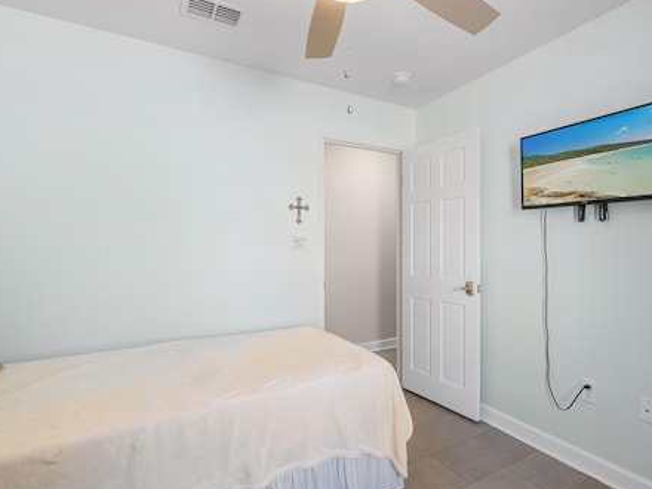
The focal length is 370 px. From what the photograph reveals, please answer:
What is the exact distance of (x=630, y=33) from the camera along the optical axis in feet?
5.68

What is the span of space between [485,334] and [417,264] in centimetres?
80

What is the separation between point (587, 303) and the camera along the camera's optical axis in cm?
190

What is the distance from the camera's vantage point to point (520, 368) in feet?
7.52

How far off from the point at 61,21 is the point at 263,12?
1148 mm

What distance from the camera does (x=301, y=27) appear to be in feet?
7.07

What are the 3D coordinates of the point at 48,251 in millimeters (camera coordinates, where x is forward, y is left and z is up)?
(2230, 1495, -42)

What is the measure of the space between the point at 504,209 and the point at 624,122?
902mm

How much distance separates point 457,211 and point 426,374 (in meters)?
1.37

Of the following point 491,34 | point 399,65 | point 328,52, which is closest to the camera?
point 328,52

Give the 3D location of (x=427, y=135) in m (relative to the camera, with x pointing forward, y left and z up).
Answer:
(3.20, -0.93, 0.97)

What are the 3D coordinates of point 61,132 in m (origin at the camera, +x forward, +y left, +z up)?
(2.27, 1.44, 0.62)

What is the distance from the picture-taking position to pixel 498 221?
2.48 metres

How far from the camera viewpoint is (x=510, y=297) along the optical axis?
93.7 inches

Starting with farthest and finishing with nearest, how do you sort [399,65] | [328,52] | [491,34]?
[399,65] → [491,34] → [328,52]

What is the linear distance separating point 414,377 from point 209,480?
2.06 meters

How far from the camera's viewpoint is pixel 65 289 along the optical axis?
2.26 meters

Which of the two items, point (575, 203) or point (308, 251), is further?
point (308, 251)

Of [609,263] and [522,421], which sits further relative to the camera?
[522,421]

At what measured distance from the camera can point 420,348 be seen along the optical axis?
9.88 feet

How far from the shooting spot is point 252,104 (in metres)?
2.72

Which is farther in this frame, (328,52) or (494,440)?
(494,440)

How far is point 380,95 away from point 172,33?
5.02ft
